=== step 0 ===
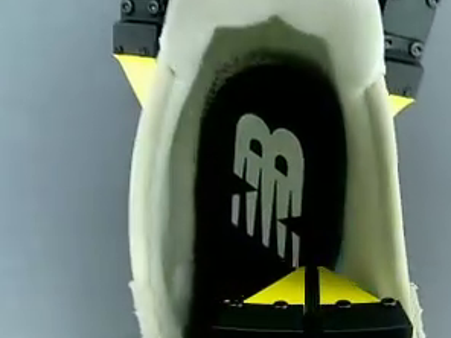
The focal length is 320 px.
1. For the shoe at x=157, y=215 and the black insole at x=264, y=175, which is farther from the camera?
black insole
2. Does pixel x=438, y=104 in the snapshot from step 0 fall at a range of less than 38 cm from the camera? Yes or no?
Yes.
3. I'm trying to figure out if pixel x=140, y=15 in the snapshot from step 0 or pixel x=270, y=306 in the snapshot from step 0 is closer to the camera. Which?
pixel x=270, y=306 in the snapshot from step 0
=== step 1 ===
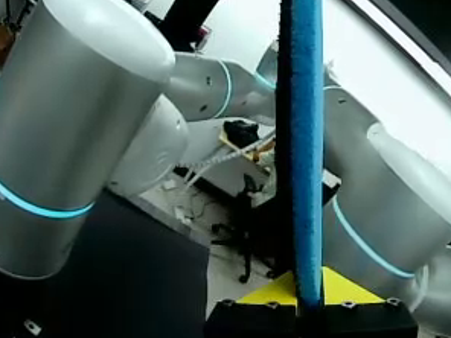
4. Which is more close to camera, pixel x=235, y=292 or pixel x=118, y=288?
pixel x=118, y=288
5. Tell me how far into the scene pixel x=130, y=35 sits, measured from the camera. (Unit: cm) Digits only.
14.5
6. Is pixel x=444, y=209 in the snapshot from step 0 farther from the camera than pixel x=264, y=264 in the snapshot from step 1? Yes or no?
No.
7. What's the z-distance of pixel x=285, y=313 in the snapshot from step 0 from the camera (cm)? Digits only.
8.4
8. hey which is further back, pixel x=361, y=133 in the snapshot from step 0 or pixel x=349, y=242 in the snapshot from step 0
pixel x=349, y=242 in the snapshot from step 0
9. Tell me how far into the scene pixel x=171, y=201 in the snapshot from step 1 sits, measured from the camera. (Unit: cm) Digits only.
299.1
